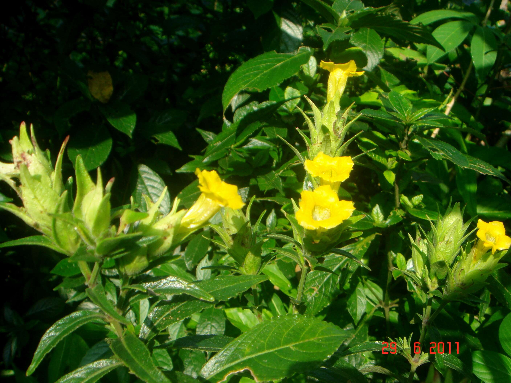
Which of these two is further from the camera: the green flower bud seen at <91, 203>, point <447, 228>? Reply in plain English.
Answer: The more distant is point <447, 228>.
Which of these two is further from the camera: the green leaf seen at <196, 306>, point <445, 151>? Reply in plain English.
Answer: The more distant is point <445, 151>.
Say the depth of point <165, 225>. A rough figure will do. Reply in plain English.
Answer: Depth: 26cm.
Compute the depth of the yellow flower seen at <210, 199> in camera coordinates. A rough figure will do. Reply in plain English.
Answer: Maybe 26cm.
